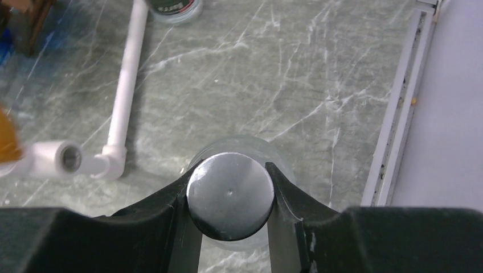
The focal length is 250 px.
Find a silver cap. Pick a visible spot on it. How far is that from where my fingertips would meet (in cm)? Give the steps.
Where the fingertips would meet: at (236, 166), depth ≈ 14.9 cm
Silver cap: at (230, 194), depth ≈ 10.0 cm
Ahead = object depth - fingertip depth = 10.0 - 14.9 = -4.9 cm
Right of the fingertips ≈ -0.1 cm
Down from the fingertips ≈ 0.5 cm
Straight-line distance = √(ahead² + right² + down²) = √((-4.9)² + (-0.1)² + 0.5²) = 4.9 cm
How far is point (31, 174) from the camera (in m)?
0.230
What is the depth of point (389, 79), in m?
0.378
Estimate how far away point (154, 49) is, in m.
0.429
